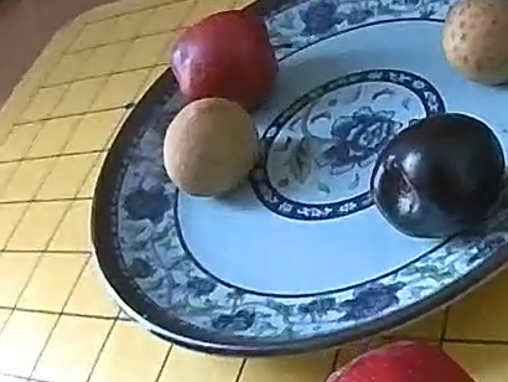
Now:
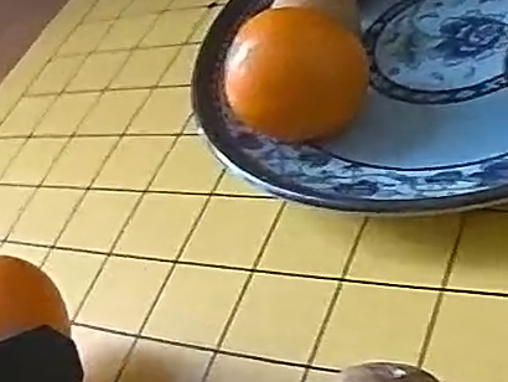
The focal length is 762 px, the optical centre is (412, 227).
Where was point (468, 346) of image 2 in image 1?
out of view
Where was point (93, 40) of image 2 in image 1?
[25, 144]
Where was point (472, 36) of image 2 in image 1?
[362, 138]
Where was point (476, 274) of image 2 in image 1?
out of view
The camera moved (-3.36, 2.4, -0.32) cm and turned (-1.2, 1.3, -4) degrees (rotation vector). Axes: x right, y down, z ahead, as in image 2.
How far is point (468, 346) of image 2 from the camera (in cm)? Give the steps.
Match in image 1: out of view, so can't triangulate
Depth by eye ≈ 15.1 cm
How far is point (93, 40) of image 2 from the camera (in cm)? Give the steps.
Match in image 1: (25, 144)
Lens distortion: too large to triangulate
Depth by eye ≈ 27.7 cm
